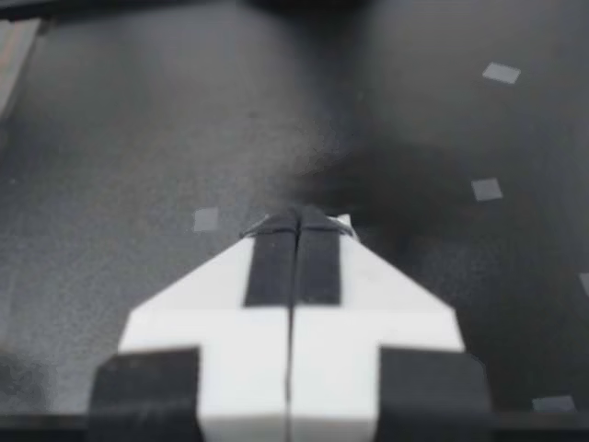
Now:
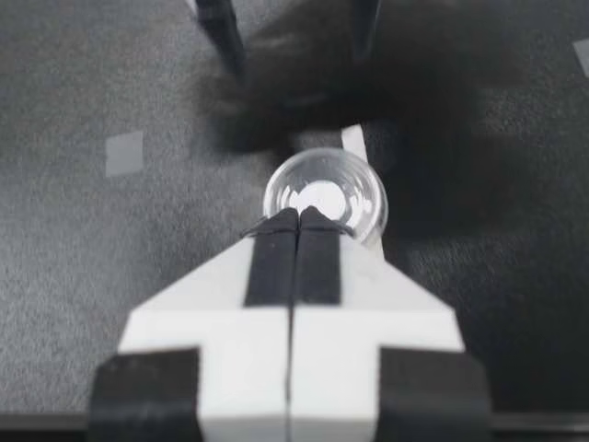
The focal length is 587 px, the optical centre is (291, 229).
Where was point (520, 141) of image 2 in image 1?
[438, 228]
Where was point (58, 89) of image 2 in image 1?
[166, 180]
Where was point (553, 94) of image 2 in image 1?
[458, 205]
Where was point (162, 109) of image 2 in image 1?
[231, 196]
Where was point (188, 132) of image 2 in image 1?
[246, 210]
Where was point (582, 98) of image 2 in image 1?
[473, 208]
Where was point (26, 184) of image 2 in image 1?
[142, 232]
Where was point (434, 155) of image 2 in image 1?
[390, 232]
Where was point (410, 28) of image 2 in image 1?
[382, 164]
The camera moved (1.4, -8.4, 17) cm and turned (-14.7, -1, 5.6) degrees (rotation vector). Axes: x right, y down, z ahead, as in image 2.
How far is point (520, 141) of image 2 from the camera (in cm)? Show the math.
In image 1: (438, 228)
Lens distortion: small
With the camera's turn undone = (438, 228) rotated by (14.7, 1, -5.6) degrees = (446, 58)
Shift in y = 58 - 141 = -83 px
Pixels from centre = 58 - 229 = -171 px
Depth = (focal length * move down - pixels from centre * move ahead) / shift = (587 * (-8.4) - (-171) * 17) / (-83) = (-4930.8 - (-2907)) / (-83) = -2023.8 / (-83) = 24.4 cm
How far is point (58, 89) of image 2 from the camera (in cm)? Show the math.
In image 1: (166, 180)
Lens distortion: small
With the camera's turn undone = (166, 180) rotated by (14.7, 1, -5.6) degrees = (158, 35)
Shift in x = 158 - 58 = 100 px
Pixels from centre = 158 - 291 = -133 px
Depth = (focal length * move right - pixels from centre * move ahead) / shift = (587 * 1.4 - (-133) * 17) / 100 = (821.8 - (-2261)) / 100 = 3082.8 / 100 = 30.8 cm
